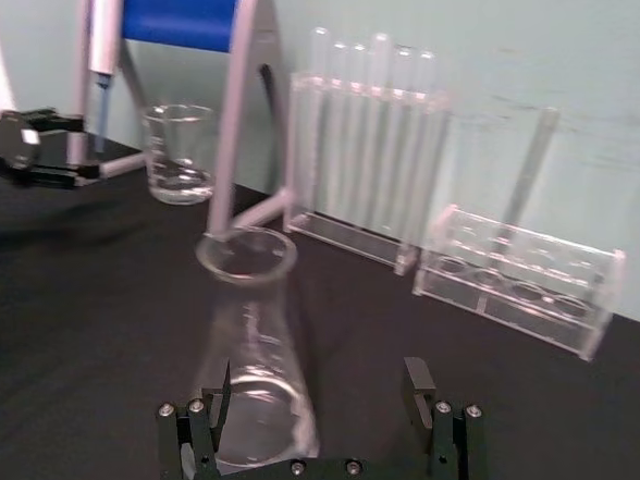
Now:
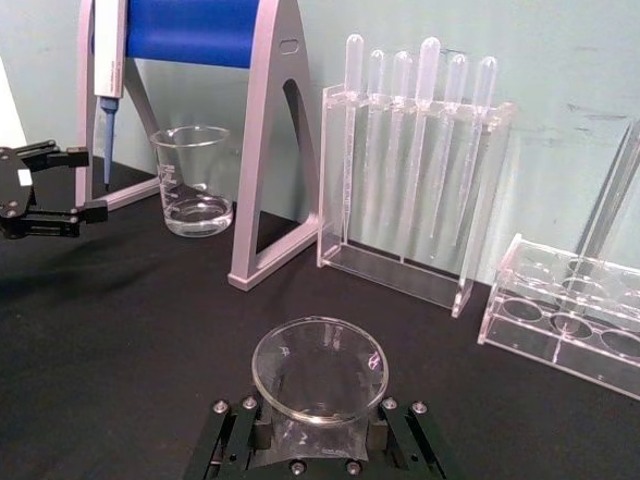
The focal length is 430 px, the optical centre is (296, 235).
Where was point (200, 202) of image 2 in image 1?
[184, 175]
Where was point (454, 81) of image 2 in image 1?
[401, 71]
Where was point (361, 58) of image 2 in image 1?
[326, 48]
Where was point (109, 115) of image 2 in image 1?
[102, 90]
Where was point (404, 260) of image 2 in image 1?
[362, 229]
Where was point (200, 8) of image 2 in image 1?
out of view
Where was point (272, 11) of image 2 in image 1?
[251, 3]
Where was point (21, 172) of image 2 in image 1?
[26, 132]
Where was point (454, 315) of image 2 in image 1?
[399, 273]
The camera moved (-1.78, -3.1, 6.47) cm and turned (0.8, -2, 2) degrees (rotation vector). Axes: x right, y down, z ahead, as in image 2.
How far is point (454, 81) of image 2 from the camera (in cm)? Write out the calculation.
Same point in image 1: (401, 71)
Lens distortion: small
Corrected for the turn = (401, 71) rotated by (-0.8, 2, -2) degrees = (411, 73)
Shift in x = 411 - 454 = -43 px
Pixels from centre = 411 - 296 = 115 px
Depth = (focal length · move right - pixels from centre · move ahead) / shift = (430 · (-1.78) - 115 · 6.47) / (-43) = (-765.4 - 744.05) / (-43) = -1509.45 / (-43) = 35.1 cm
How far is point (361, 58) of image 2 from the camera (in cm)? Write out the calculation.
Same point in image 1: (326, 48)
Lens distortion: small
Corrected for the turn = (326, 48) rotated by (-0.8, 2, -2) degrees = (334, 53)
Shift in x = 334 - 361 = -27 px
Pixels from centre = 334 - 296 = 38 px
Depth = (focal length · move right - pixels from centre · move ahead) / shift = (430 · (-1.78) - 38 · 6.47) / (-27) = (-765.4 - 245.86) / (-27) = -1011.26 / (-27) = 37.5 cm
